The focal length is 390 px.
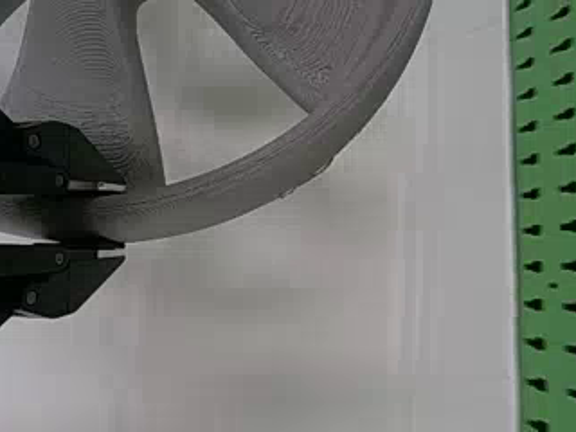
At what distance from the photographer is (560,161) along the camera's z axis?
0.522 metres

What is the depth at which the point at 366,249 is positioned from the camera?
444 mm

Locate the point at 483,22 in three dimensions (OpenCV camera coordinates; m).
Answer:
(0.293, -0.291, 0.587)

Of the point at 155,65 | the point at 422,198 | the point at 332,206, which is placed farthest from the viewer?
the point at 422,198

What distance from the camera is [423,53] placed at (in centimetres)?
52.7

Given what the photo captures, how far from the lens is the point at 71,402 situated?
30.1 centimetres

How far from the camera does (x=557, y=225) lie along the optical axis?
51.3cm

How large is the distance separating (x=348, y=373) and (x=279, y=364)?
81 millimetres

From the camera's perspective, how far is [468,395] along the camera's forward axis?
478 millimetres

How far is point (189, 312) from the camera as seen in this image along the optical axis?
0.351 metres

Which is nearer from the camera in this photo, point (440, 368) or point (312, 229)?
point (312, 229)

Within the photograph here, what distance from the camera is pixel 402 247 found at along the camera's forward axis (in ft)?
1.530

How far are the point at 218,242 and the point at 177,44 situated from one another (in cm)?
20.1

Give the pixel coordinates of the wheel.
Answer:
[249,180]

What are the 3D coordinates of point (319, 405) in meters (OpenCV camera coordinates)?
(0.032, 0.193, 0.393)

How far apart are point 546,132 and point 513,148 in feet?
0.158

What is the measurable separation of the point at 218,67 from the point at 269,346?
0.940 ft
